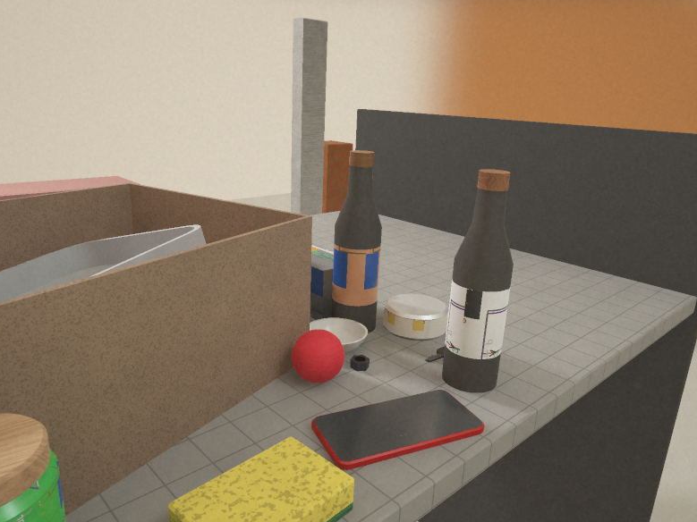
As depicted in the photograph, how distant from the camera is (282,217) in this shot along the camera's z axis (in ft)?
1.974

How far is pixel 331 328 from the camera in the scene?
2.265ft

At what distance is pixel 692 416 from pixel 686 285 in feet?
4.893

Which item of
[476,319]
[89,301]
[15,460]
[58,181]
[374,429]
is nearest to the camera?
[15,460]

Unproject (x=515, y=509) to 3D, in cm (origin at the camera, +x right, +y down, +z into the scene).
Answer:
(38.5, 57.4, 124.9)

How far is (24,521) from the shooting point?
25.2 centimetres

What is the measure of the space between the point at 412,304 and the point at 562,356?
19.6 centimetres

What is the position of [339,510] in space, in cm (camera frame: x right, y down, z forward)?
(-0.7, 18.2, 39.3)

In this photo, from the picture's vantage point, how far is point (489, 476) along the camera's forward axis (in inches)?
50.71

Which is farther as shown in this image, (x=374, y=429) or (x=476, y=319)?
(x=476, y=319)

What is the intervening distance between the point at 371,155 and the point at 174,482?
0.411 m

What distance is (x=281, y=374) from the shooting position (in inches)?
23.36

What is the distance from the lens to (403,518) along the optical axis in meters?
0.422

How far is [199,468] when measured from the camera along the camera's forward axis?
0.443 meters

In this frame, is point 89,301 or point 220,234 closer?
point 89,301

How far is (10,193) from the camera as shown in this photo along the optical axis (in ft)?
6.573

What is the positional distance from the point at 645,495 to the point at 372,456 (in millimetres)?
829
